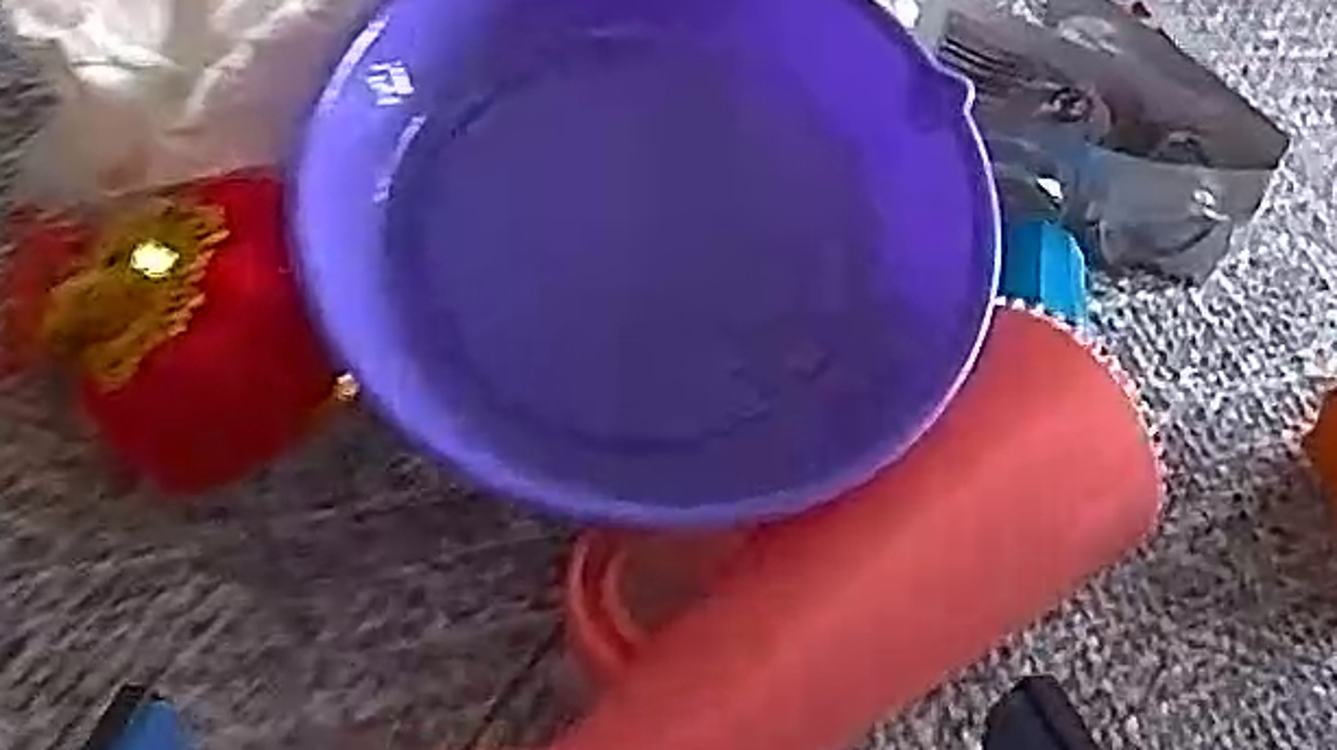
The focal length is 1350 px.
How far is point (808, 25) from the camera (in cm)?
15.7
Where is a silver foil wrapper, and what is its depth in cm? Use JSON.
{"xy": [1122, 112], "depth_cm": 18.8}
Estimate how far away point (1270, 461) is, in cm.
18.7
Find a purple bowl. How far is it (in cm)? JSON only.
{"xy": [642, 221], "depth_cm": 15.3}
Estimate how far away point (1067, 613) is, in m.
0.164
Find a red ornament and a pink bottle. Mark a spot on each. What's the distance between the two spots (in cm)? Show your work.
Red ornament: pixel (184, 352), depth ≈ 13.9 cm
Pink bottle: pixel (816, 635), depth ≈ 12.9 cm
Difference in the image plane ≈ 7.1 cm
Depth difference = 13.9 - 12.9 = 1.0 cm
Straight-line distance = √(difference in the image plane² + depth difference²) = √(7.1² + 1.0²) = 7.2 cm
